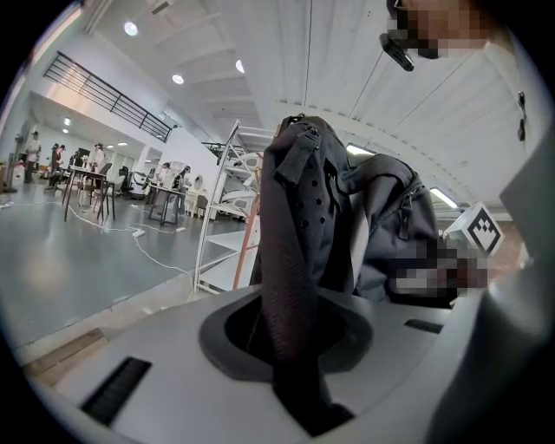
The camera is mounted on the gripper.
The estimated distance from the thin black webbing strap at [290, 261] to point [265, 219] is 3.5 cm.
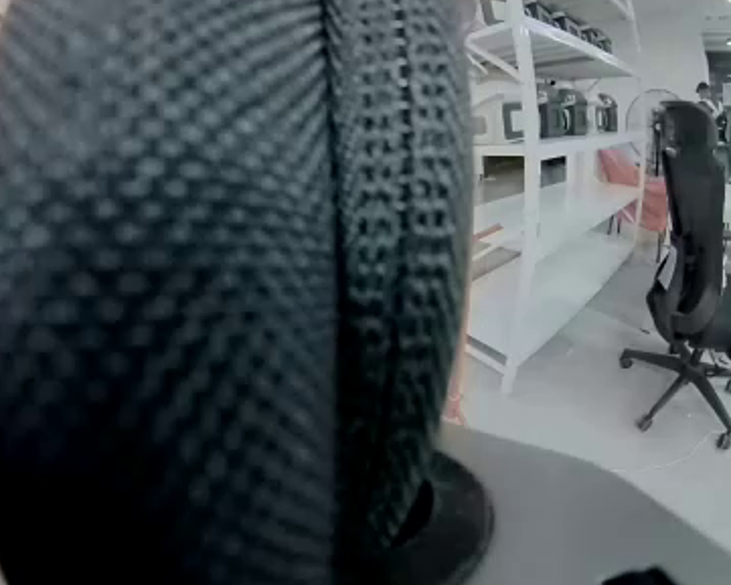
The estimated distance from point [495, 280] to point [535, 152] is 117.5 cm.
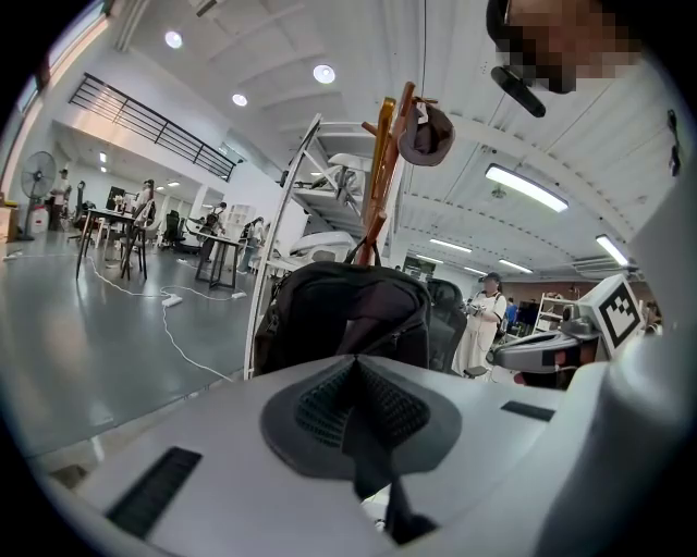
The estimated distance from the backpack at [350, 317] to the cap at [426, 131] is 52.1 cm.
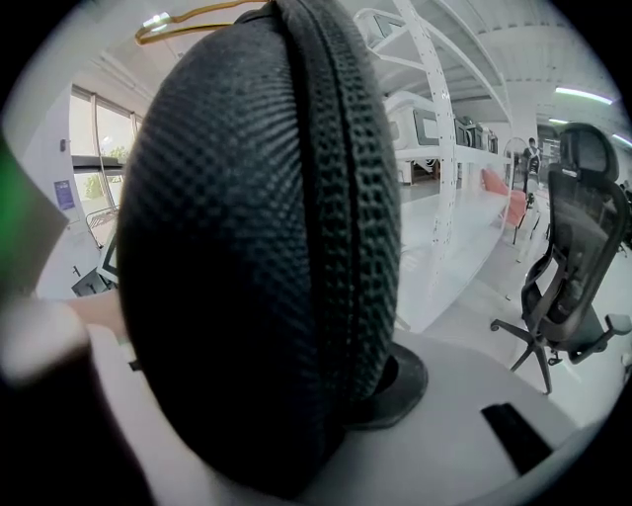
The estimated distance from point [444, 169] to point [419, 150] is 13.1 cm.
